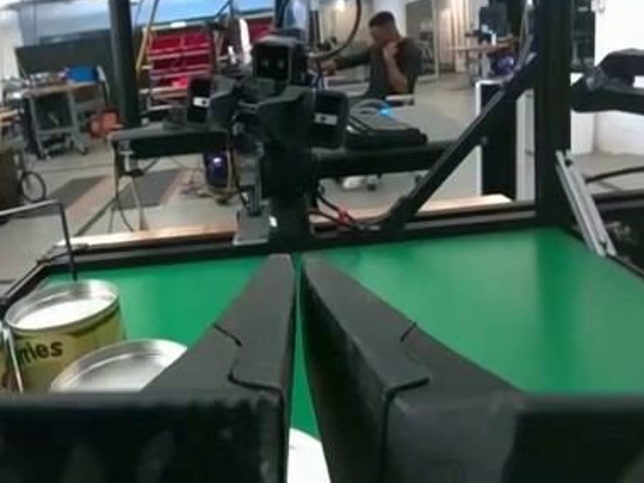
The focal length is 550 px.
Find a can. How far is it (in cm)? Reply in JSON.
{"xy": [65, 322], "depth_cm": 31.4}
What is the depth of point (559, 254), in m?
0.66
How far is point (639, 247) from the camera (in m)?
0.76
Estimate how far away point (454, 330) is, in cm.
52.3
